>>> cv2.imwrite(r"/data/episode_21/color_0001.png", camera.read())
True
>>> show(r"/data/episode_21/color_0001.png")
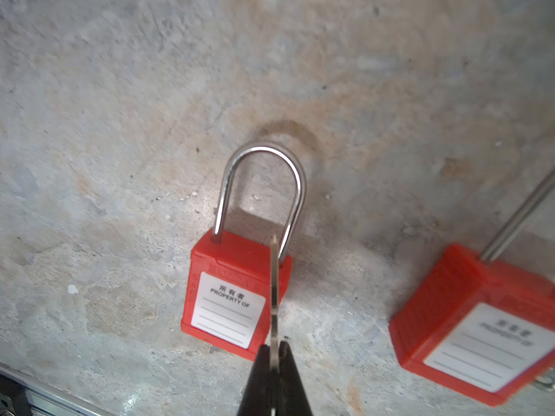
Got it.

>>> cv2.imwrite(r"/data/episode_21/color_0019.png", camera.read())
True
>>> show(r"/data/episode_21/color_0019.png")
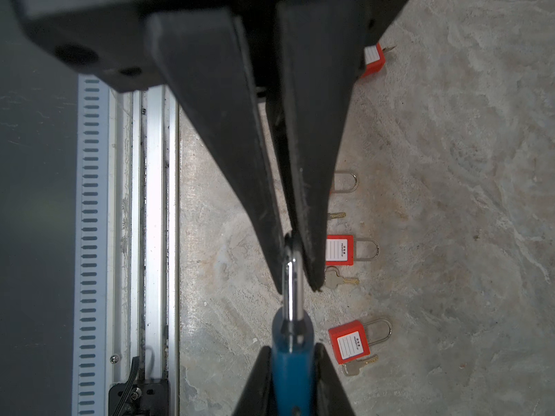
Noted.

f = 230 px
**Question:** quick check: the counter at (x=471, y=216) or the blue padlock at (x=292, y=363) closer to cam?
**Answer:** The blue padlock

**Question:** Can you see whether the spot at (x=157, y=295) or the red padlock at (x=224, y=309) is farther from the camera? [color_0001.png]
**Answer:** The spot at (x=157, y=295)

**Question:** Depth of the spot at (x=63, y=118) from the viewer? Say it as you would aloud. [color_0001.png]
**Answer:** Four inches

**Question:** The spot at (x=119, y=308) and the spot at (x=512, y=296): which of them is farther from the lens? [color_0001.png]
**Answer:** The spot at (x=119, y=308)

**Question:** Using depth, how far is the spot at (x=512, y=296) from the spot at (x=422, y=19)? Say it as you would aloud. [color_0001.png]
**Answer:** Three inches

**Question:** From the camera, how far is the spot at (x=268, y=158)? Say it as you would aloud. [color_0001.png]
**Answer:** Four inches

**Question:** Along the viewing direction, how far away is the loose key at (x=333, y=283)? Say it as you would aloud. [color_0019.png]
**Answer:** Thirteen inches

